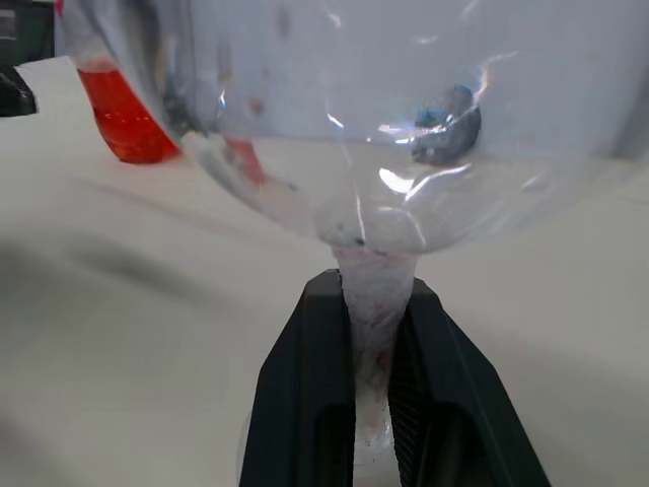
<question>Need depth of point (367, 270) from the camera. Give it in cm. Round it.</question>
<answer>about 6 cm</answer>
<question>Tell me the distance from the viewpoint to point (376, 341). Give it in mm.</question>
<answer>about 74 mm</answer>
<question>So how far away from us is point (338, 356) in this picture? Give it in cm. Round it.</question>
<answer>about 6 cm</answer>
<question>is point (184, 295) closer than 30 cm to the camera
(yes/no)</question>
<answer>yes</answer>
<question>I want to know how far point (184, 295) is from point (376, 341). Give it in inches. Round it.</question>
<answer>about 6 in</answer>
